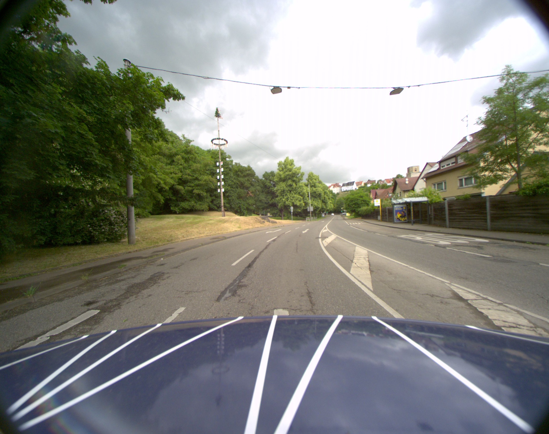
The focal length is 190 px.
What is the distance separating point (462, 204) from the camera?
13124 mm

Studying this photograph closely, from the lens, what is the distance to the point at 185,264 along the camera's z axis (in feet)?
23.5

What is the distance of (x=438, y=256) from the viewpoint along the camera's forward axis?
7245 millimetres

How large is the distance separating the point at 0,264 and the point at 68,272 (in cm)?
205

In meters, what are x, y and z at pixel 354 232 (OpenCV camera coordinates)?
(7.04, 1.20, 17.15)

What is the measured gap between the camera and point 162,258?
26.0ft

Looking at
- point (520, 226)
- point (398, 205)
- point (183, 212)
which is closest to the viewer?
point (520, 226)

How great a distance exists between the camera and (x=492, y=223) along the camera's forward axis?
1113 centimetres

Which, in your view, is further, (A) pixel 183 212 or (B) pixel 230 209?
(B) pixel 230 209

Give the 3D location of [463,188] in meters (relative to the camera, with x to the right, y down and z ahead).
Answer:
(23.54, -3.84, 24.10)

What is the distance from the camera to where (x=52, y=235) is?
7214 millimetres

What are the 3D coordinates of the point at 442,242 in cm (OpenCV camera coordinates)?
(868, 121, 1001)

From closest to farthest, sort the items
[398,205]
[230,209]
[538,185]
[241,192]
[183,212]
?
[538,185], [398,205], [183,212], [230,209], [241,192]

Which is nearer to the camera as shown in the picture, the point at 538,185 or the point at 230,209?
the point at 538,185

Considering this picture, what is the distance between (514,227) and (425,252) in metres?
6.61

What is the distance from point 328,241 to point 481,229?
30.9 feet

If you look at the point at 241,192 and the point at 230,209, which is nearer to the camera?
the point at 230,209

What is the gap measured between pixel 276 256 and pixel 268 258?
16.2 inches

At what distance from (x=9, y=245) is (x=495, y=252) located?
16.5 meters

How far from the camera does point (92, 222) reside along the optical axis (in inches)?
394

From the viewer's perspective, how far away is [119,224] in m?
11.0

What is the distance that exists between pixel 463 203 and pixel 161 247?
19362mm

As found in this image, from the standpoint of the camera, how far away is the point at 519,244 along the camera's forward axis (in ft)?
26.7
